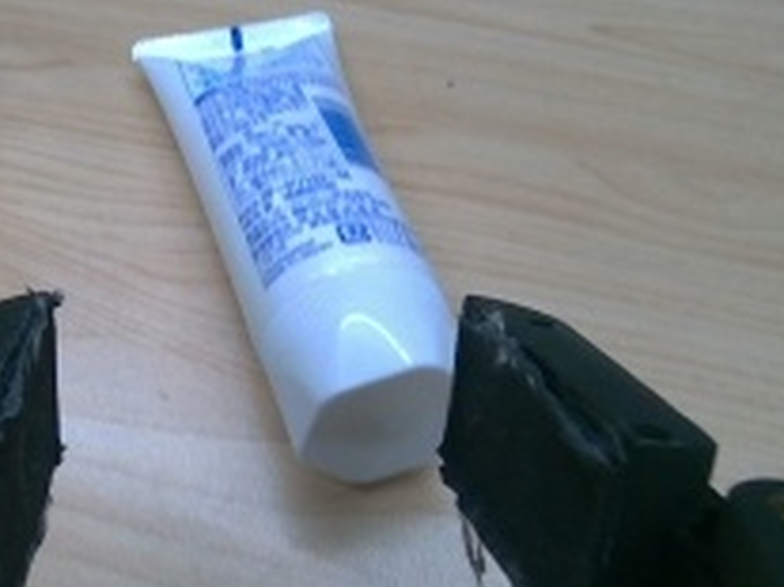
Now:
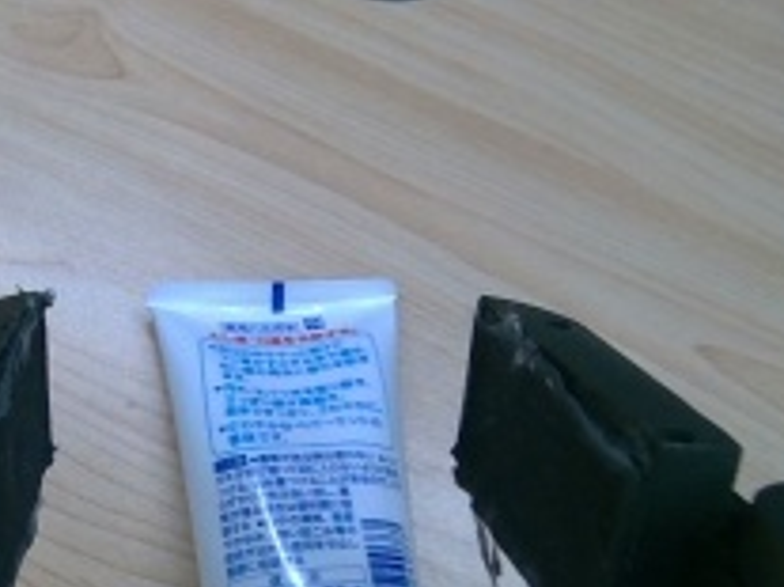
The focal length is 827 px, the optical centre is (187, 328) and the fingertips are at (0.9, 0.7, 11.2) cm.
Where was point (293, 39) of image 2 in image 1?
out of view
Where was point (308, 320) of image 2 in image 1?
[264, 49]
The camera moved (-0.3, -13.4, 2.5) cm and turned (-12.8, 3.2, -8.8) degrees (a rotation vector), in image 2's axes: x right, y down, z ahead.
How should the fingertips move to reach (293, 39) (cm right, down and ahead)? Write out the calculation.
Match in image 1: out of view, so can't triangulate
Depth ≈ 24.8 cm
Right of the camera = (x - centre x) * depth / focal length = (293 - 187) * 24.8 / 827 = 3.2 cm
Down from the camera = (y - centre y) * depth / focal length = (39 - 328) * 24.8 / 827 = -8.7 cm
Offset = (right, down, depth) - fingertips = (3.2, -8.7, 24.8) - (0.9, 0.7, 11.2) = (2.3, -9.4, 13.6) cm
Between the fingers? no
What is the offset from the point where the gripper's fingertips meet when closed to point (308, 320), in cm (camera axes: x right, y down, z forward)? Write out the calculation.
Match in image 1: (264, 49)
Lens distortion: small
Corrected for the turn = (264, 49) rotated by (12.8, -3.2, 8.8) degrees = (285, -161)
Shift in y = -161 - 320 = -481 px
Pixels from centre = -161 - 328 = -489 px
Depth = (focal length * move down - pixels from centre * move ahead) / shift = (827 * (-13.4) - (-489) * 2.5) / (-481) = (-11081.8 - (-1222.5)) / (-481) = -9859.3 / (-481) = 20.5 cm
Right of the camera = (x - centre x) * depth / focal length = (308 - 187) * 20.5 / 827 = 3.0 cm
Down from the camera = (y - centre y) * depth / focal length = (320 - 328) * 20.5 / 827 = -0.2 cm
Offset = (right, down, depth) - fingertips = (3.0, -0.2, 20.5) - (0.9, 0.7, 11.2) = (2.1, -0.9, 9.3) cm
Between the fingers? no
